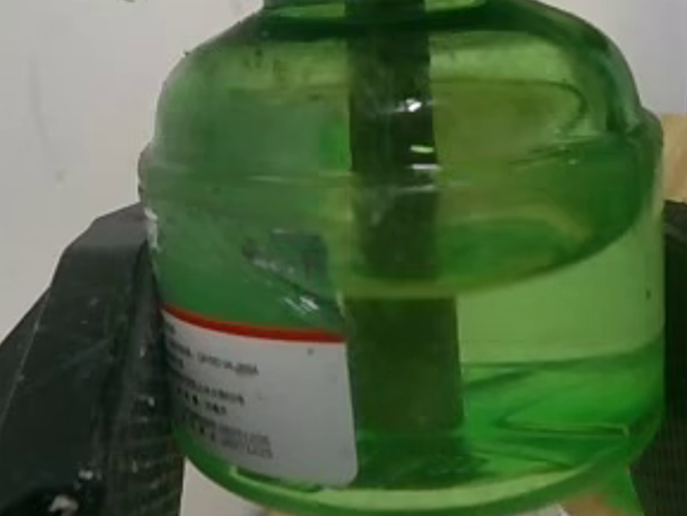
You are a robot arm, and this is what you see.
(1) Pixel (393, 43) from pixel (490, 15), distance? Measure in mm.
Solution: 7 mm
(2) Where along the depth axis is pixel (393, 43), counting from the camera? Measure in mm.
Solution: 61 mm
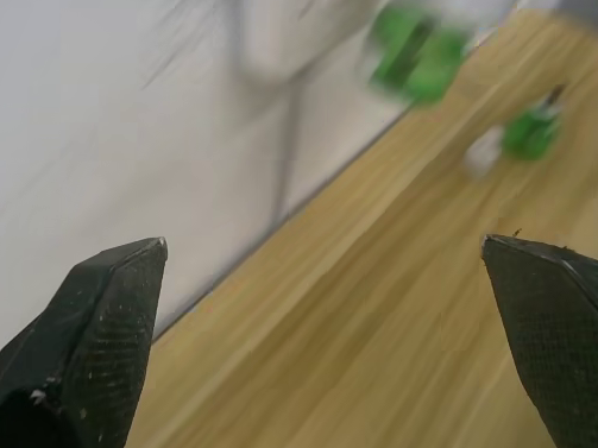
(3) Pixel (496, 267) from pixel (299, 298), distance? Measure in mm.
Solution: 272 mm
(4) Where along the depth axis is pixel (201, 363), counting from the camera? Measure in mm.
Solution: 334 mm
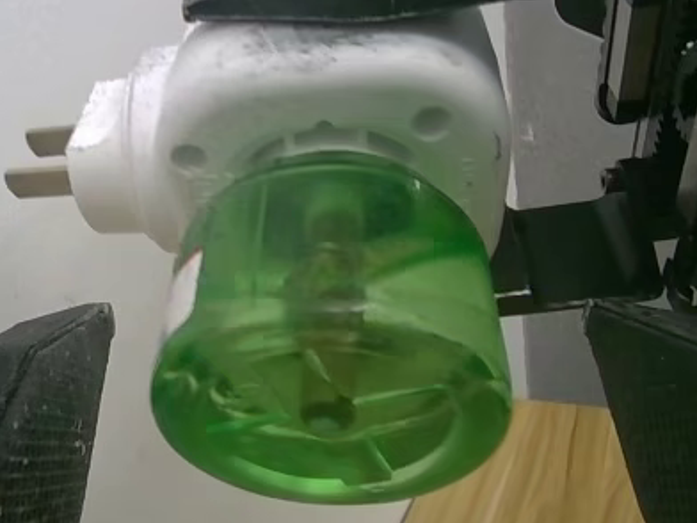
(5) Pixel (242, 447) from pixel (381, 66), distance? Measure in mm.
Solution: 53 mm
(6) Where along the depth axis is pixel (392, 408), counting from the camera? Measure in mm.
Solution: 92 mm
